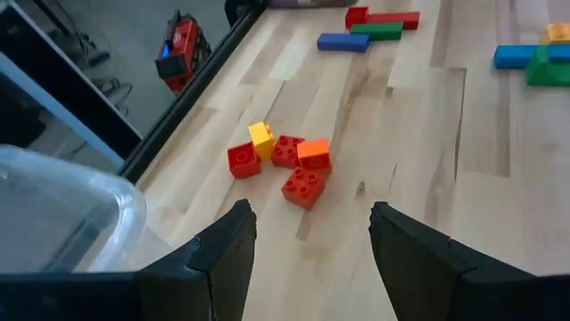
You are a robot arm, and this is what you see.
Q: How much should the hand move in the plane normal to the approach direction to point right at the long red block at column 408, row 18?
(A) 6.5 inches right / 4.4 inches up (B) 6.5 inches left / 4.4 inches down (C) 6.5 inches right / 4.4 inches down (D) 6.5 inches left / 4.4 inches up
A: A
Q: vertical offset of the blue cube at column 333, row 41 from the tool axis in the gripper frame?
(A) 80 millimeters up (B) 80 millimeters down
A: A
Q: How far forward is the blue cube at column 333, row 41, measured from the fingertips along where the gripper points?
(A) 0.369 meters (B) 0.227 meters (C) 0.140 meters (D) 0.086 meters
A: A
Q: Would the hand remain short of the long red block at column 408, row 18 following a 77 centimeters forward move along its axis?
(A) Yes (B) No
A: B
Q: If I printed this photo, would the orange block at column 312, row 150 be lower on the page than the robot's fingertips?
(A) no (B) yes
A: A
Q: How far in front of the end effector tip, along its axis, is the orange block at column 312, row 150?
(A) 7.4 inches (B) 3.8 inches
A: A
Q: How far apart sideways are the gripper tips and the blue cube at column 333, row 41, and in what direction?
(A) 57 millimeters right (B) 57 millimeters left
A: A
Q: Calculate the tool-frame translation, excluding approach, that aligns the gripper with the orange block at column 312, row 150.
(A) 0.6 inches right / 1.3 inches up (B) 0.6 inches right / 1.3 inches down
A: B
